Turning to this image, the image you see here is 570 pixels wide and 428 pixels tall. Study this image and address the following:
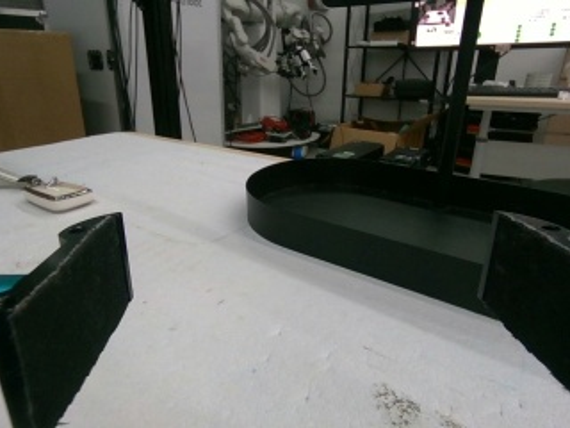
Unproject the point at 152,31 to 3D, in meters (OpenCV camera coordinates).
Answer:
(-0.488, -0.671, 1.389)

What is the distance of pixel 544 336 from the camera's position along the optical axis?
0.078 m

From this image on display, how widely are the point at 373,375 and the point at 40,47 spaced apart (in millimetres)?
2123

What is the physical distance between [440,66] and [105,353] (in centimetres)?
332.1

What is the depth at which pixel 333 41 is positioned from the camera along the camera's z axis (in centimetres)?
324.7

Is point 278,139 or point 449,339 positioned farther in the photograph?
point 278,139

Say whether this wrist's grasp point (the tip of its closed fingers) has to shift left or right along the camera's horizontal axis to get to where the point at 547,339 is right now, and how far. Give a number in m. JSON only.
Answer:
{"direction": "right", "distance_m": 0.048}

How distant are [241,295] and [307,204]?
0.504ft

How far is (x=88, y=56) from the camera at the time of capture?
209.7cm

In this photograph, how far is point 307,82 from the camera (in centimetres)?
345.5

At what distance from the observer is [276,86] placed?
10.562ft

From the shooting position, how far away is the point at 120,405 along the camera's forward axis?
15.5cm

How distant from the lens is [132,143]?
0.620 m

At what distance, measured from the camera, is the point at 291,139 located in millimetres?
3085

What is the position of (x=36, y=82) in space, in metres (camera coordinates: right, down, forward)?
(-1.169, -0.616, 1.744)

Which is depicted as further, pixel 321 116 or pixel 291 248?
pixel 321 116

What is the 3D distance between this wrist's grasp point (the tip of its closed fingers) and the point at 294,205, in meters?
0.248

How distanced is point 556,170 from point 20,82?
240.2 cm

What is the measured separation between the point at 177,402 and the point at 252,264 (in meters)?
0.116

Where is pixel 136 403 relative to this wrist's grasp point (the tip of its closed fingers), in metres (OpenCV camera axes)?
(-0.064, 0.072, 0.044)

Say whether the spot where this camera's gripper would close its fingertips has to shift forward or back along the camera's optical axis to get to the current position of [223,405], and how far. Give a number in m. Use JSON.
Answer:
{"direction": "forward", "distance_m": 0.044}

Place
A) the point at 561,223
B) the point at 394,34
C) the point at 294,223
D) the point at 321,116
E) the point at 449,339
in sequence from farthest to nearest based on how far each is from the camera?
the point at 321,116 → the point at 394,34 → the point at 561,223 → the point at 294,223 → the point at 449,339

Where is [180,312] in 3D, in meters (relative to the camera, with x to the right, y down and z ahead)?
(-0.058, 0.055, 0.213)

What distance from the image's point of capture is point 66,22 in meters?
2.077

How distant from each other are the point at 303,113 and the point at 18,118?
220.2 cm

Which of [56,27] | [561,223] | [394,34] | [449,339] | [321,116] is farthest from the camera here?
[321,116]

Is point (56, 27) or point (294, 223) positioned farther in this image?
point (56, 27)
